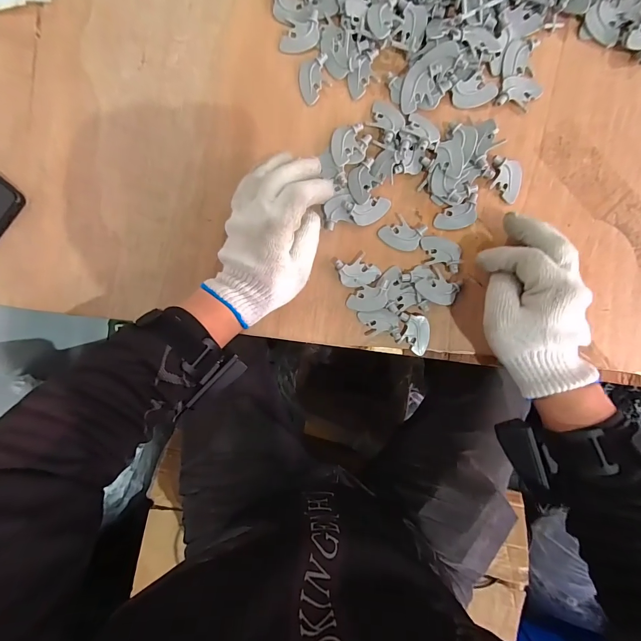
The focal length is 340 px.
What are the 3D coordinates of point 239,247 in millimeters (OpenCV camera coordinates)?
(-76, -68, 322)

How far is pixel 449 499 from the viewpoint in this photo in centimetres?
43.4

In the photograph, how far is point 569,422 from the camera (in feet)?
0.964

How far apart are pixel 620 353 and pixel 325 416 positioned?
756 millimetres

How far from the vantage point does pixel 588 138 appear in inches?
14.02

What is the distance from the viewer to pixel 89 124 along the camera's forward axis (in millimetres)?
391

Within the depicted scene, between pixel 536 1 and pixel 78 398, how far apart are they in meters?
0.547

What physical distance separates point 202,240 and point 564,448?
1.344 ft

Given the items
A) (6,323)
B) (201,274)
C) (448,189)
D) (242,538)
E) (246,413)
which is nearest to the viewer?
(242,538)

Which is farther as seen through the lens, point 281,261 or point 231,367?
point 231,367

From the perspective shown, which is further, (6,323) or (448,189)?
(6,323)

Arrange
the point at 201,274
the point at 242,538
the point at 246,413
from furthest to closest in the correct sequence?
the point at 246,413, the point at 201,274, the point at 242,538

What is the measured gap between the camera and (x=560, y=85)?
0.357 m

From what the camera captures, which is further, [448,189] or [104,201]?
[104,201]

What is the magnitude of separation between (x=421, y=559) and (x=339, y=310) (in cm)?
28.1

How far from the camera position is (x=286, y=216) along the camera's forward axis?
308mm

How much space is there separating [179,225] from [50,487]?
0.898 feet

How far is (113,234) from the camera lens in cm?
39.1

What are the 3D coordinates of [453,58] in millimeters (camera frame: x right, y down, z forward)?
(133, -262, 344)

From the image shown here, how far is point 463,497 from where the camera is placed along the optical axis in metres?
0.433

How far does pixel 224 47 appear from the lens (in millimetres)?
381

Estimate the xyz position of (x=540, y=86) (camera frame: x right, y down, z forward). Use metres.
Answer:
(0.228, -0.242, 0.354)

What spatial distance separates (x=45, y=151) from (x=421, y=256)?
44.1cm
